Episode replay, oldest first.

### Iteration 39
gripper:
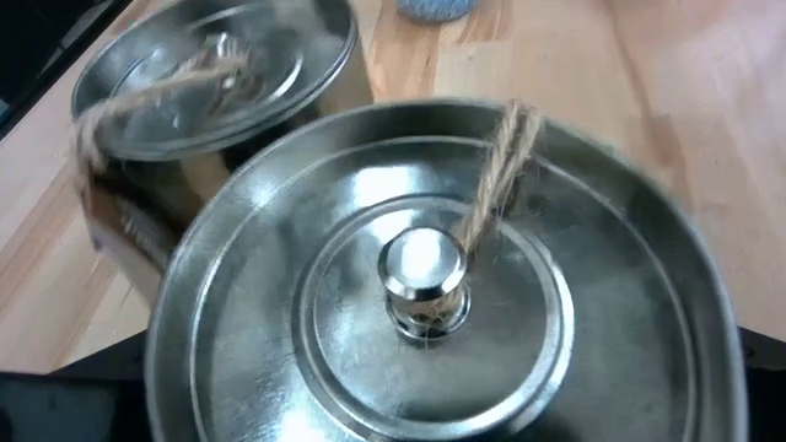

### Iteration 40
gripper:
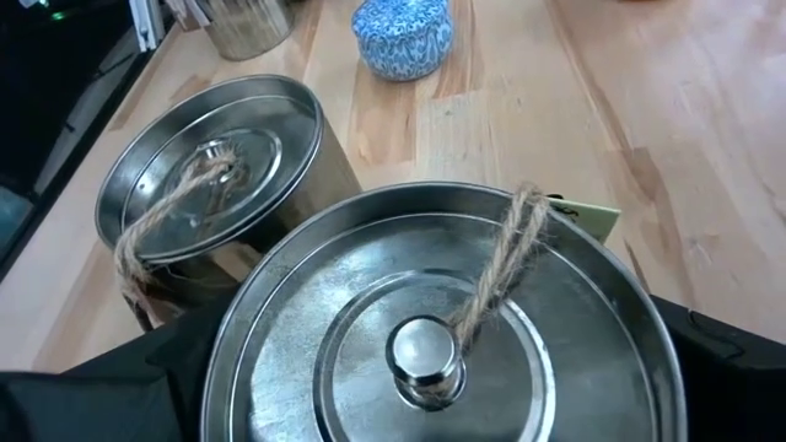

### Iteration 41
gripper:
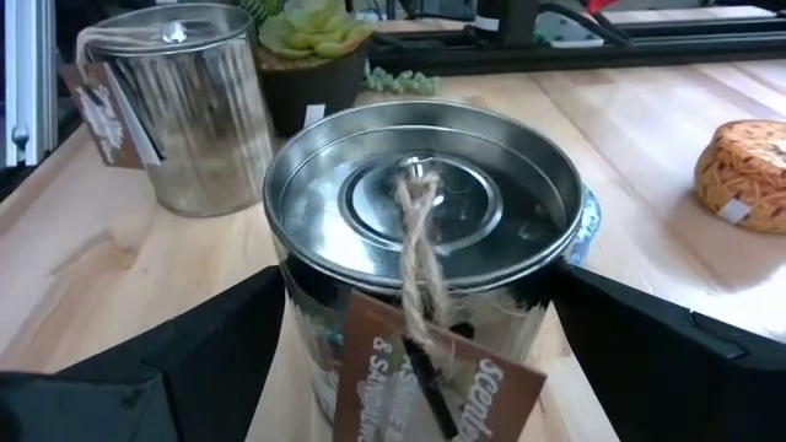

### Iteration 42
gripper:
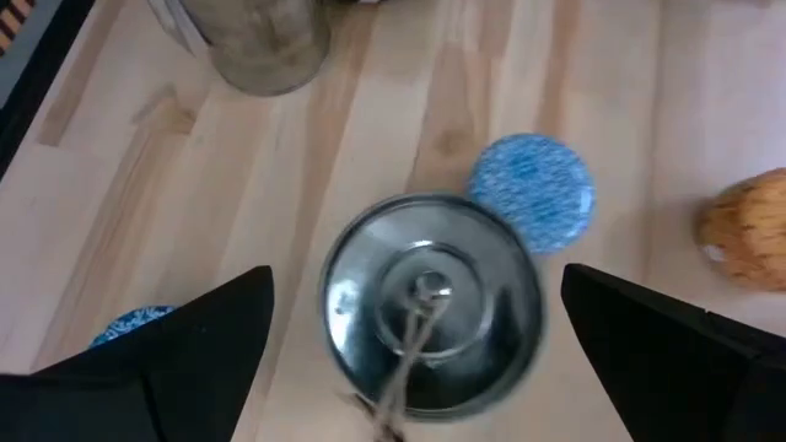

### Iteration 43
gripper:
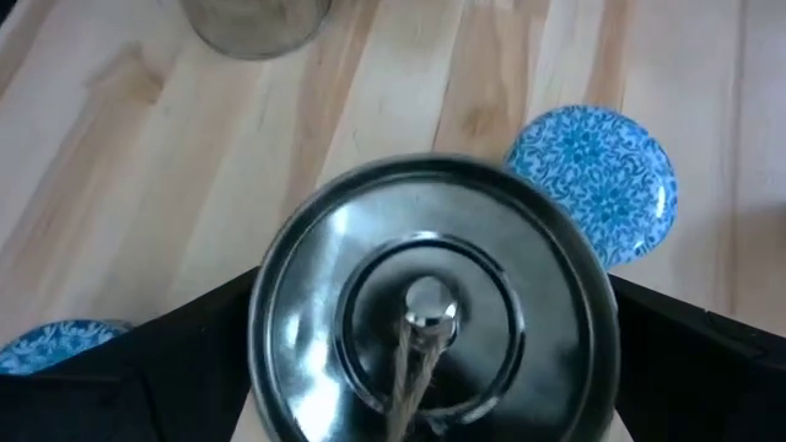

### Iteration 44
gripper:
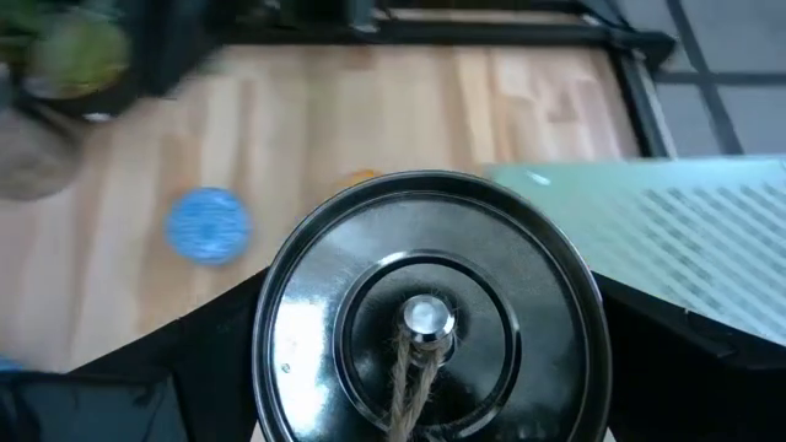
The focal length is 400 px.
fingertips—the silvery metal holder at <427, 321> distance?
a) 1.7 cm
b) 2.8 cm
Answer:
b
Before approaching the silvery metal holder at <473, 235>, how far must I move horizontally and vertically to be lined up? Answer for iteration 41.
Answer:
right by 0.9 cm, up by 1.9 cm
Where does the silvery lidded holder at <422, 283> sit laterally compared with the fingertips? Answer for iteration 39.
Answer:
left by 0.4 cm
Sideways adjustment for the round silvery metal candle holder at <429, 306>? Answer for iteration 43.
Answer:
left by 0.4 cm
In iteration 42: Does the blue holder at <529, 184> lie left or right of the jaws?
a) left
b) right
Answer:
b
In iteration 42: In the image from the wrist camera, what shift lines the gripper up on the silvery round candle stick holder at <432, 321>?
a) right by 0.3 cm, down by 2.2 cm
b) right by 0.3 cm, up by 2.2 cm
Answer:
a
